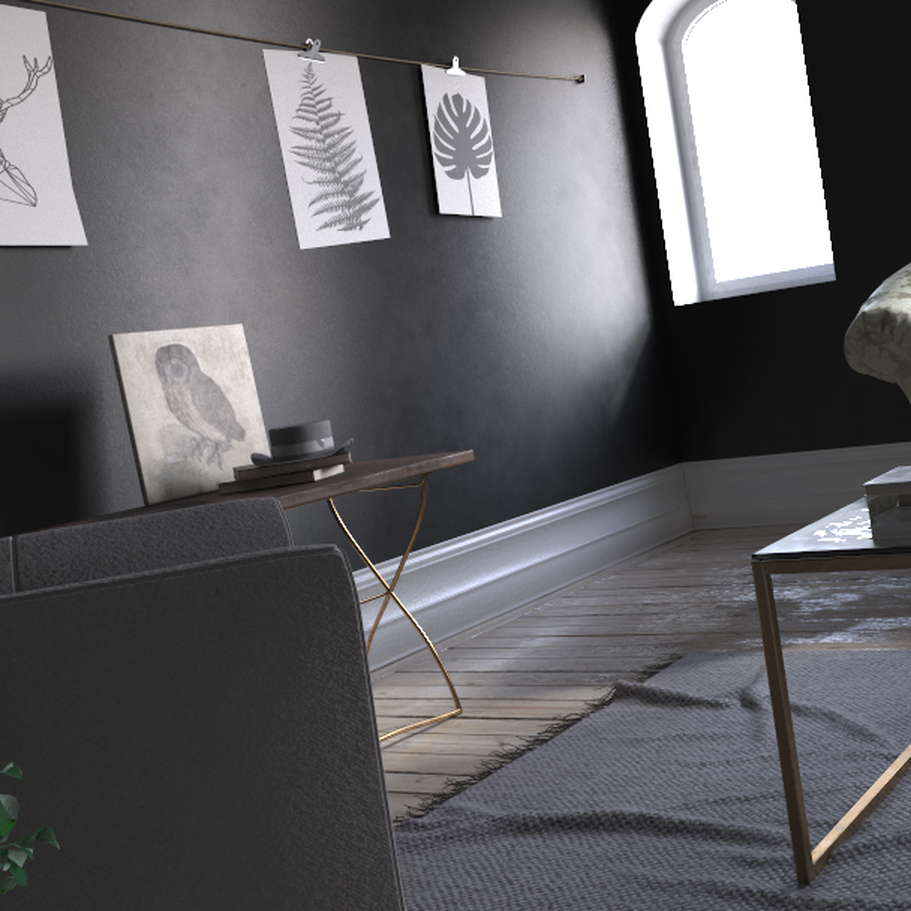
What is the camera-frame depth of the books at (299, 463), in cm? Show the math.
Edges: (233, 470), (350, 453)
Physical size across the line of sight ≈ 30.8 cm
Size in the image = √((350 - 233)² + (470 - 453)²) = 118 px
Focal length ≈ 1330 px
Distance = focal length × physical size / size in the image = 1330 × 30.8 / 118 = 347.2 cm
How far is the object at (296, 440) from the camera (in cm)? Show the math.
Edges: (252, 454), (352, 439)
Physical size across the line of sight ≈ 26.4 cm
Size in the image = √((352 - 252)² + (454 - 439)²) = 101 px
Distance = focal length × physical size / size in the image = 1330 × 26.4 / 101 = 347.6 cm
